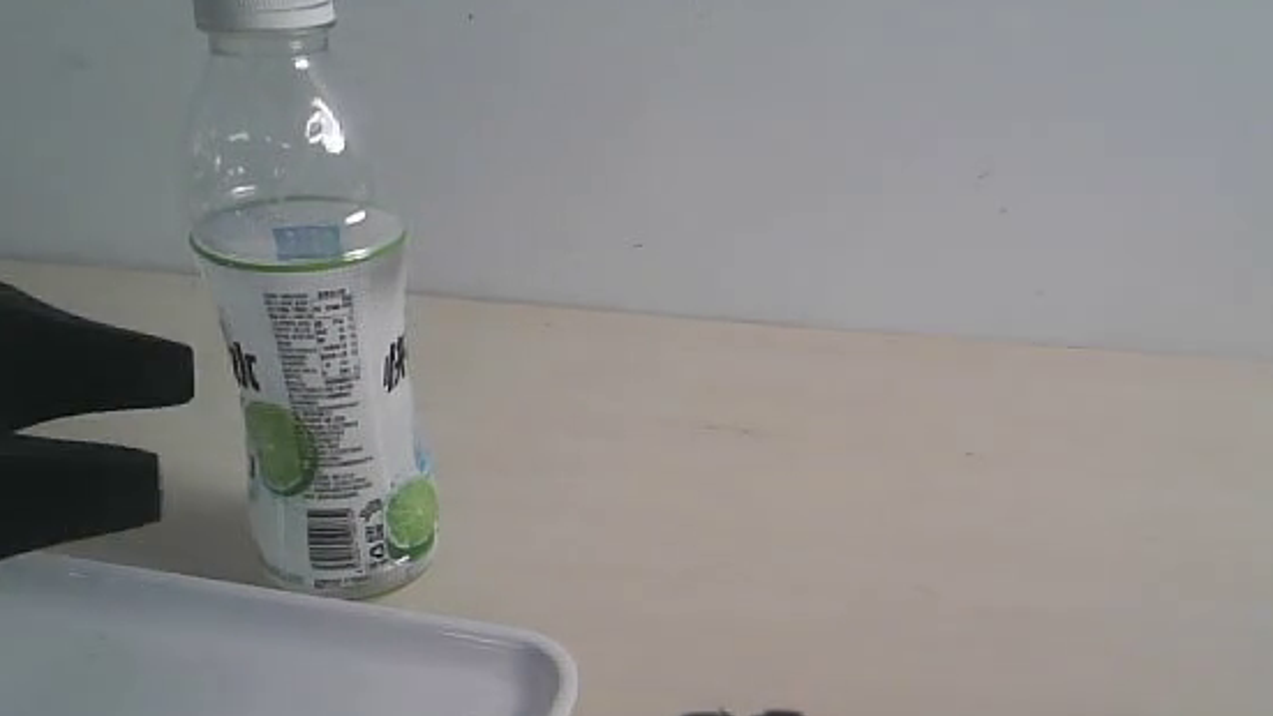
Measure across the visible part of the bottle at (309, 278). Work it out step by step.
Actual size ≈ 6.5 cm
Endpoints: (212, 299), (405, 258)
Size in pixels = sqrt((405 - 212)^2 + (299 - 258)^2) = 197 px
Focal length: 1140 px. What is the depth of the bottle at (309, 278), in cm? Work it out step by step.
Distance from the camera = focal length * actual size / size in pixels = 1140 * 6.5 / 197 = 37.6 cm
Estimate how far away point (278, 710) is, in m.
0.40
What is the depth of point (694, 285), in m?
0.71
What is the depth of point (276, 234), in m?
0.37
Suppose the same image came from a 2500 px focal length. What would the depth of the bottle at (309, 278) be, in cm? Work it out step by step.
Distance from the camera = focal length * actual size / size in pixels = 2500 * 6.5 / 197 = 82.5 cm
